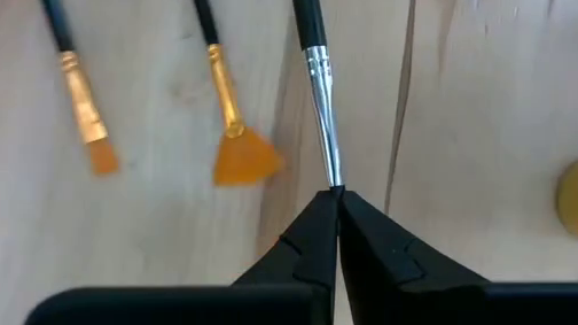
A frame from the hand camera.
Q: Find the difference in distance from the camera, the spot at (90, 238) versus the spot at (395, 246).
(1) 6 cm (2) 3 cm (3) 12 cm
A: 1
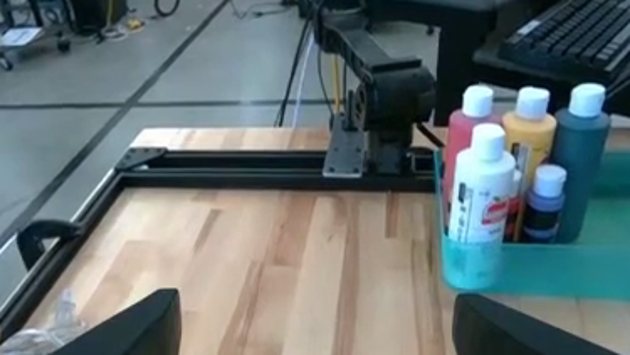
Q: Find the difference in distance from the camera, the spot at (5, 142) versus the spot at (612, 184).
(1) 211 cm (2) 665 cm (3) 374 cm
A: 1
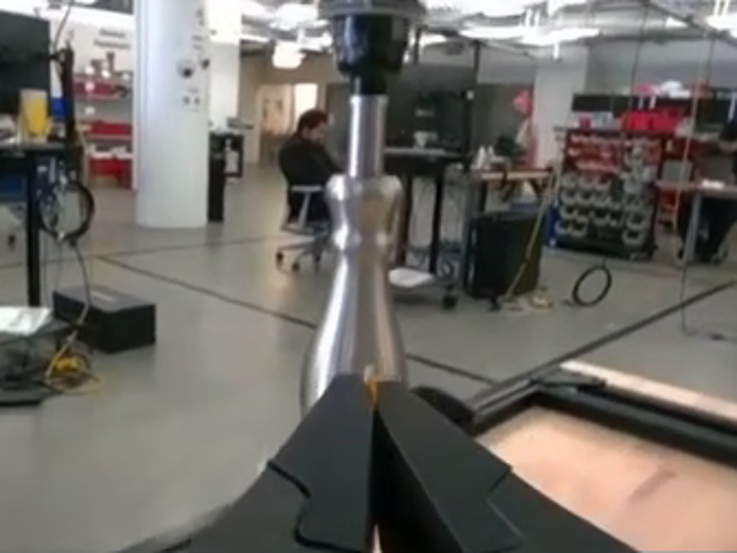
Q: Find the difference in distance from the camera, the spot at (591, 174) versus the spot at (431, 358).
(1) 145 cm (2) 239 cm
A: 2
